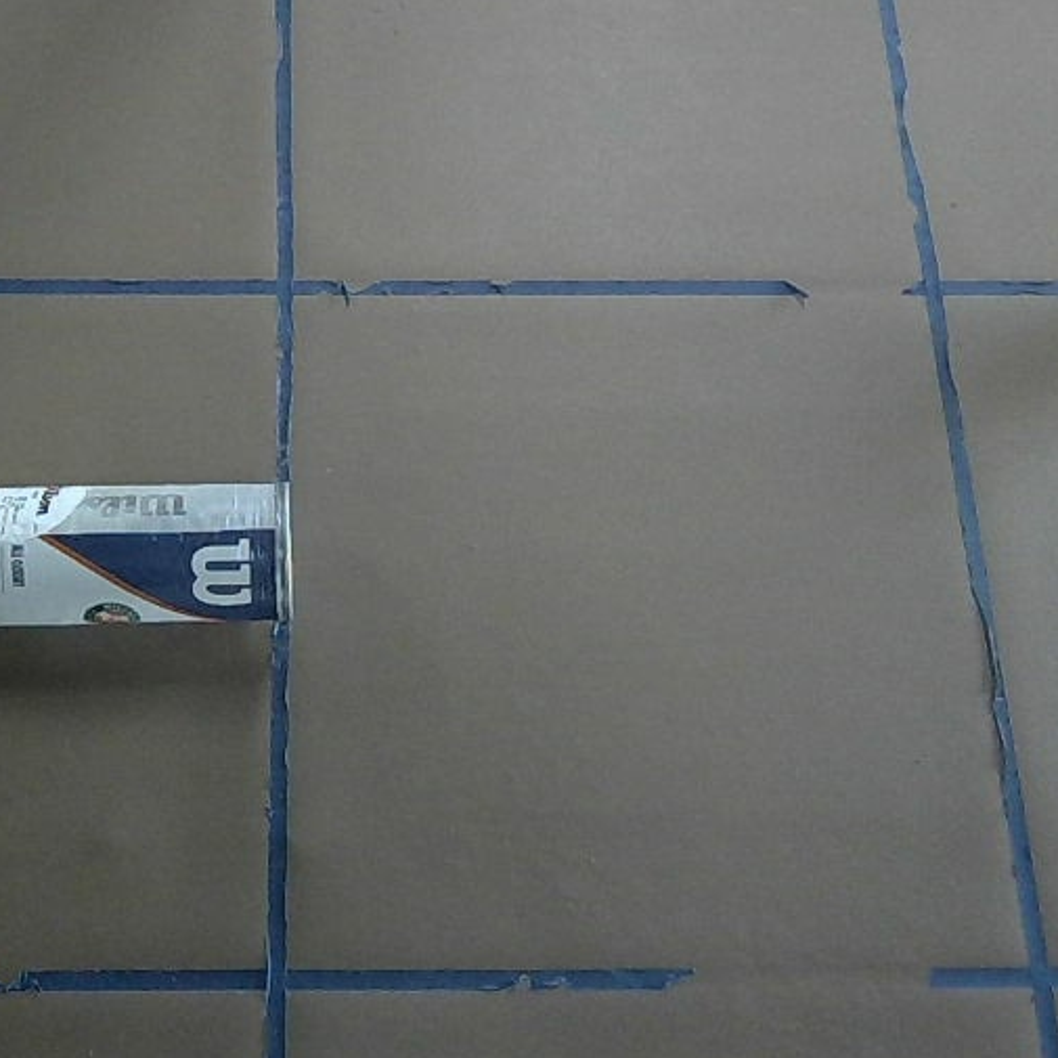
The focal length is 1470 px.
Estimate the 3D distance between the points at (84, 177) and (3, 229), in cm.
6.3
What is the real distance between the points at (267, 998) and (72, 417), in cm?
34.4
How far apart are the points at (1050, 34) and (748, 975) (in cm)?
64.5
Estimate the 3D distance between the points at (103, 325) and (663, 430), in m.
0.340
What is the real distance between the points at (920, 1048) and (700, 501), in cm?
30.7
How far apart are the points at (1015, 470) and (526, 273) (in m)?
0.308
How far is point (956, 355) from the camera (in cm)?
88.5
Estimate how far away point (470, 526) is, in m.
0.846
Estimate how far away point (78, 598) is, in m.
0.768
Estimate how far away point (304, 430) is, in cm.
86.1
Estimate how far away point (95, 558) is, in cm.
75.9
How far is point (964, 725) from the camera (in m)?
0.802
